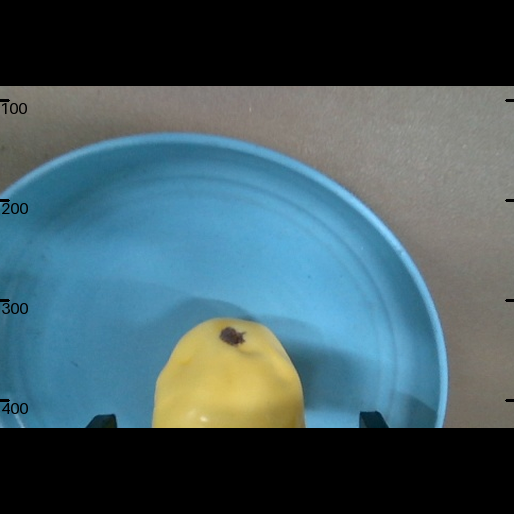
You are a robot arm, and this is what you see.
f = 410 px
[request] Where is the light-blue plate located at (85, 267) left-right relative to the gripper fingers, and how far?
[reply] left: 5.9 centimetres
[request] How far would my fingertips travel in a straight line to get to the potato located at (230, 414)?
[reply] ~5.2 centimetres
